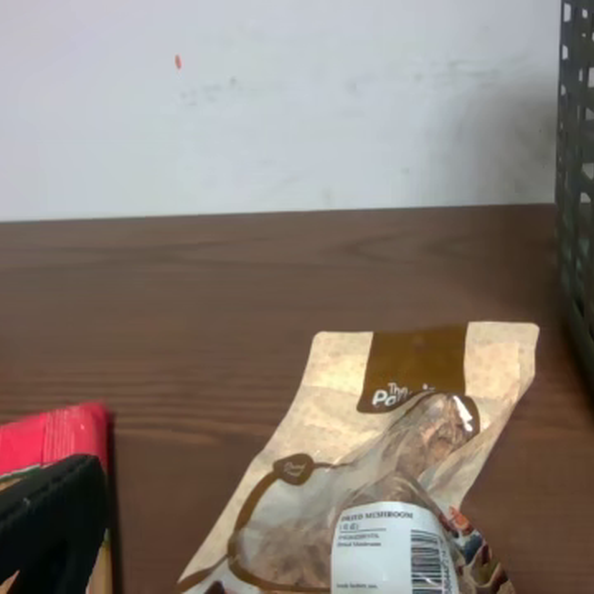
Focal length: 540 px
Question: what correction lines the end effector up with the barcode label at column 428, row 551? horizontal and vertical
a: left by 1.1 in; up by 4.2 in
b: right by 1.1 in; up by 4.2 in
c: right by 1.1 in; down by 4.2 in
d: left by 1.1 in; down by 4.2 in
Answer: c: right by 1.1 in; down by 4.2 in

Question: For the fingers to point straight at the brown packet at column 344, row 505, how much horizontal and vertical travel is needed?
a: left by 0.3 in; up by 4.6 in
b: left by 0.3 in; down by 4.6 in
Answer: b: left by 0.3 in; down by 4.6 in

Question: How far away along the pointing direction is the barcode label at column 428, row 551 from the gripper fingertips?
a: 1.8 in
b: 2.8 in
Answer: b: 2.8 in

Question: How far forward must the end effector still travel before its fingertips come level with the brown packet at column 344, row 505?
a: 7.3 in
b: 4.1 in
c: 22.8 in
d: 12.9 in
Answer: b: 4.1 in

